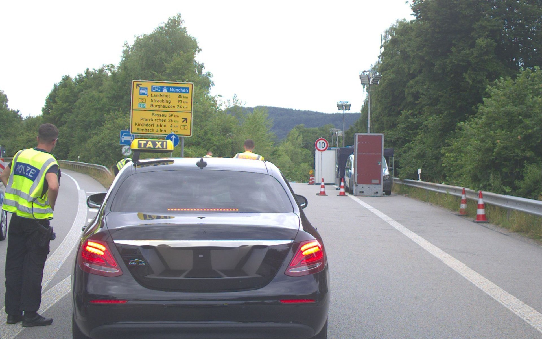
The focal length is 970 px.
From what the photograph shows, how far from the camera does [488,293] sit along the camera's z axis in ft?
36.0

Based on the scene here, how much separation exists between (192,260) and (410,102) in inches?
2163

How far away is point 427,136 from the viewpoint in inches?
2191

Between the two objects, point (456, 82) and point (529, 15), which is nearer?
point (529, 15)

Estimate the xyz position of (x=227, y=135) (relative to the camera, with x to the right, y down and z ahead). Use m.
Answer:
(-2.64, -1.95, 61.27)

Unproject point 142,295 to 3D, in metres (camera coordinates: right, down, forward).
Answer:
(-0.81, 0.82, 6.16)

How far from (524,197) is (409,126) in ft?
121

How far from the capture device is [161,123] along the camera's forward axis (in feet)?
171

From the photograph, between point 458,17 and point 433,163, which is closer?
point 458,17

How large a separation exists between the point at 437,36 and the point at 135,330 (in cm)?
3806

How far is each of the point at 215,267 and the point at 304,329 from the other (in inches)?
27.7

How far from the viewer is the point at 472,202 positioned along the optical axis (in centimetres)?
2675

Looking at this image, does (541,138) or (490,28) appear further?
(490,28)

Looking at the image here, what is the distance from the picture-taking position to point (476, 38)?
41.7m

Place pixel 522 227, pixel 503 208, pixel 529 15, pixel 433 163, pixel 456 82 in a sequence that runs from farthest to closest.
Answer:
pixel 433 163 → pixel 456 82 → pixel 529 15 → pixel 503 208 → pixel 522 227

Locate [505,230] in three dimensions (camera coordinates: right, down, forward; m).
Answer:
(5.22, 1.41, 21.39)

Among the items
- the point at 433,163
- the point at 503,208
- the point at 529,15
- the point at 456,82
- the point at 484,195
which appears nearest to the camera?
the point at 503,208

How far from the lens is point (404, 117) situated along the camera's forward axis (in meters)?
60.3

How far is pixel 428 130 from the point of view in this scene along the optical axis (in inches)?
2111

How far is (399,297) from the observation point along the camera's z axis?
10581mm

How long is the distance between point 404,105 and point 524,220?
40234 mm

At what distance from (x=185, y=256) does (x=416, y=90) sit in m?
53.8

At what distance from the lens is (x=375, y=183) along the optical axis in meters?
41.6
